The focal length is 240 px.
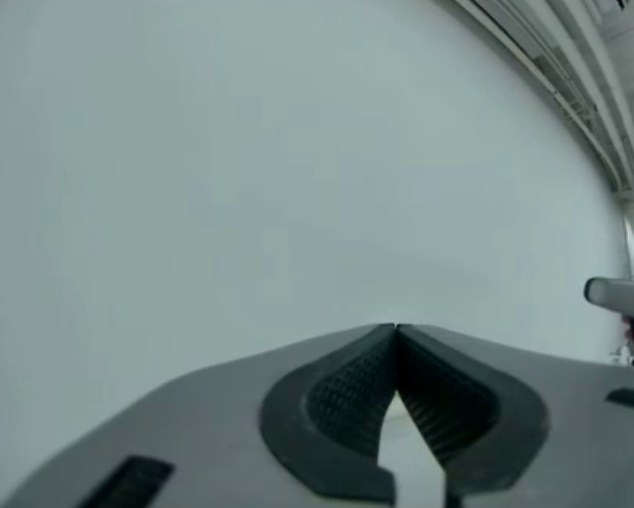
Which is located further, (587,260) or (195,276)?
(587,260)

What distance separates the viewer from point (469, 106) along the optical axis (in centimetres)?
61.3

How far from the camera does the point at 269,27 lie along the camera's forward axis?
1.435 ft

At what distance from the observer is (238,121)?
43.0 cm

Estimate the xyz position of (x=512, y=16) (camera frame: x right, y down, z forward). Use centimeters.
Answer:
(89.8, -117.7, 53.0)

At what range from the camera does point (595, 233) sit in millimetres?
1004

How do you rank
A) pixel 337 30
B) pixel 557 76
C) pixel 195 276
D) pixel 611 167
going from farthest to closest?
pixel 611 167, pixel 557 76, pixel 337 30, pixel 195 276

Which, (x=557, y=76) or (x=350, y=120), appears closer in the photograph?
(x=350, y=120)

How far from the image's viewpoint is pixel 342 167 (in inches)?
19.07

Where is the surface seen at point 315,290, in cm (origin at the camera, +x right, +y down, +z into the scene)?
(-0.4, 6.8, 46.3)

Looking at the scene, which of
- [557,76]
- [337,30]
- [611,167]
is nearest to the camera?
[337,30]

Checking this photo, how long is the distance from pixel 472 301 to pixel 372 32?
2.852ft

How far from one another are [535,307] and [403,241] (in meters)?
0.694

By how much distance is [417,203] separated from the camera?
535 millimetres

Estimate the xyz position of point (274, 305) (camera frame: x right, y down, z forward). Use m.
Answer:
(-0.076, 0.092, 0.443)

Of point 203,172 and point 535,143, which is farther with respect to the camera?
point 535,143

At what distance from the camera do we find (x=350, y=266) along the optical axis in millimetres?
482

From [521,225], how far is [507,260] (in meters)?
0.185

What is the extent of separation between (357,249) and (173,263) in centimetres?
33.6

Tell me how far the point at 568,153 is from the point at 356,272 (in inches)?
69.69

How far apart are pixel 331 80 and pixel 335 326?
0.550 m

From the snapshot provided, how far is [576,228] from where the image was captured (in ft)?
2.837

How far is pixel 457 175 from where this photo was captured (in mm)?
577
